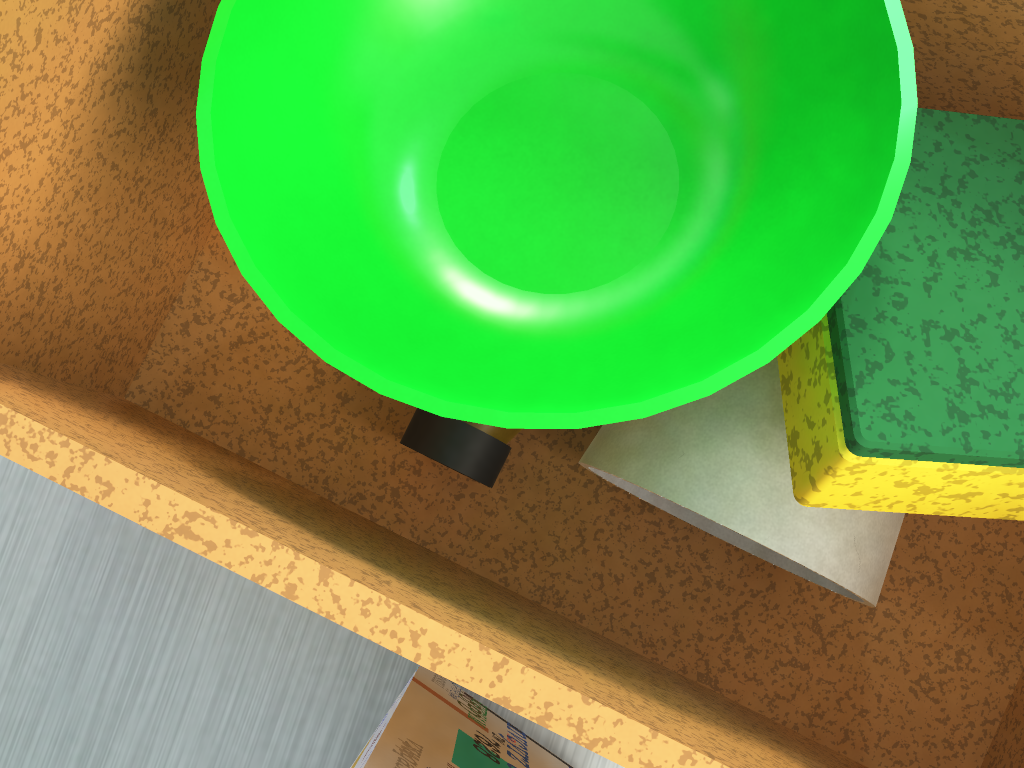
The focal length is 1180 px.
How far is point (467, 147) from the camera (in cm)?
27.7
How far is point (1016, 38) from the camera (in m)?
0.298
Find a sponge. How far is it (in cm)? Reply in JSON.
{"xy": [924, 343], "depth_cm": 23.5}
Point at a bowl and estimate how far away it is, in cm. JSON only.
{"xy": [553, 188], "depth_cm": 27.2}
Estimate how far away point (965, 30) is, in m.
0.305
